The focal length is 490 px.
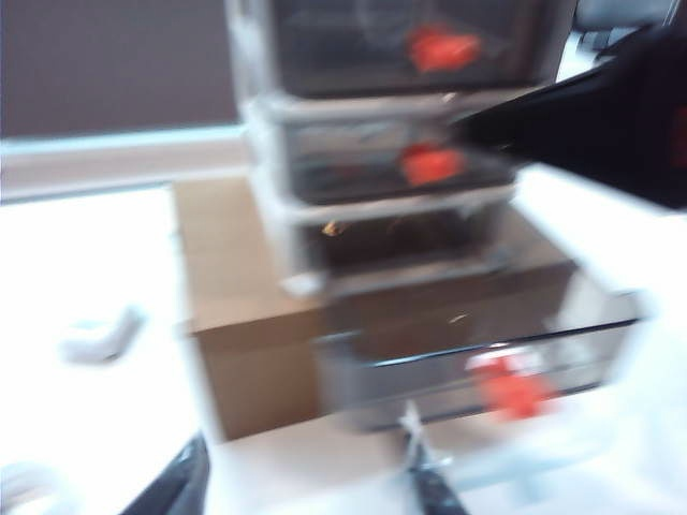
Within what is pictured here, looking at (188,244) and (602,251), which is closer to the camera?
(188,244)

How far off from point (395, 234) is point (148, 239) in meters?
0.302

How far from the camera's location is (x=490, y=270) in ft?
0.902

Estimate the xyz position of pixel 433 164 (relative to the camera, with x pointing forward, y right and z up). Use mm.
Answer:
(224, 37, 43)

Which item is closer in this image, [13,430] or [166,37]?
[13,430]

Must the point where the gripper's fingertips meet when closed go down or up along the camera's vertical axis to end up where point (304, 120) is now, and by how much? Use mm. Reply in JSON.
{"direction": "up", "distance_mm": 95}

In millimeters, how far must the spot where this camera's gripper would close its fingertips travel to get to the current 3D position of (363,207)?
145

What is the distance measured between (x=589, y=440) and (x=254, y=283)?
0.221 metres

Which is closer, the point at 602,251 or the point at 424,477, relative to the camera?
the point at 424,477

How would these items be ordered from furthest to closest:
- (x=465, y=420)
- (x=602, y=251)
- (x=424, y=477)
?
(x=602, y=251) > (x=465, y=420) > (x=424, y=477)

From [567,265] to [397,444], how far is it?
0.148 meters

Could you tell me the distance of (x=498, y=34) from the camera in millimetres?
212

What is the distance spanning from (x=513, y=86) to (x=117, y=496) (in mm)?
288

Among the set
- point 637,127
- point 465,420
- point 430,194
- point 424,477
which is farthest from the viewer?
point 465,420

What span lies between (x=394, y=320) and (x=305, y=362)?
5.5 cm

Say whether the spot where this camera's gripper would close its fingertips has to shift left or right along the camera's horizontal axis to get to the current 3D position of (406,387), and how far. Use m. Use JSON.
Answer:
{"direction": "right", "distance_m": 0.032}

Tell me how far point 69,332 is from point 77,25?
1.289ft

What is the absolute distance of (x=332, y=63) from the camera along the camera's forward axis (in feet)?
0.660

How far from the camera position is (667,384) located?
1.096ft

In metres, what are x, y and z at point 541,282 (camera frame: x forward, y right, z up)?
(0.297, 0.115, -0.015)

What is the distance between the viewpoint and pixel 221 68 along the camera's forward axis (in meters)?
0.610

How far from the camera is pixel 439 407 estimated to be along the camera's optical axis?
0.222 meters

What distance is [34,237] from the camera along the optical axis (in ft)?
1.502

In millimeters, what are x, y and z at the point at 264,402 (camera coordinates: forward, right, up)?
(278, -50, -82)

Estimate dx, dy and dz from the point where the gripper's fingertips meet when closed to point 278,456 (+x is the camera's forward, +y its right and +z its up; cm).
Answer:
(18.7, -3.3, -7.6)

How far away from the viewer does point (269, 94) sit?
19.6 centimetres

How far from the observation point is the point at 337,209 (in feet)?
0.729
